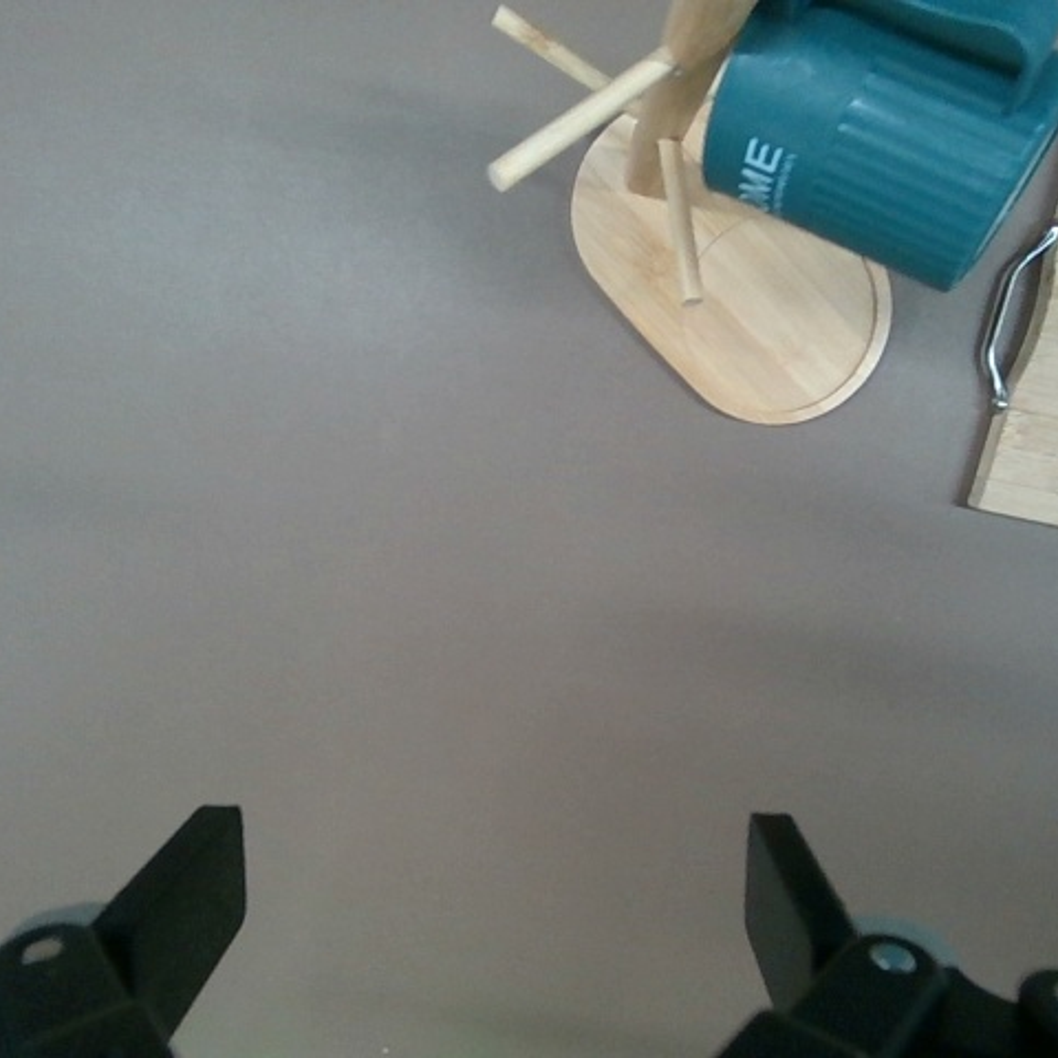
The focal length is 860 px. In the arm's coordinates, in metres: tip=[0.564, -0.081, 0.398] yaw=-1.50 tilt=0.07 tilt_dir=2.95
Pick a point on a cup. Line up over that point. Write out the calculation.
Cup: pixel (876, 133)
Going straight down, the gripper lands at: (547, 535)
Gap right in the image: about 0.111 m
Gap up in the image: about 0.167 m
Image right, in the arm's axes = (cos(yaw), sin(yaw)) = (cos(-1.50), sin(-1.50)) = (0.071, -0.997)
Image up, in the arm's axes = (-sin(yaw), cos(yaw)) = (0.997, 0.071)
Move = gap right * image right + gap up * image up = 0.111 * (0.071, -0.997) + 0.167 * (0.997, 0.071) = (0.174, -0.099) m
Target = tip + move = (0.564, -0.081) + (0.174, -0.099) = (0.738, -0.180) m
Distance to move = sqrt(0.174^2 + (-0.099)^2) = 0.200 m
Lined up before moving (within 0.02 m)? 0.200 >= 0.02, so no
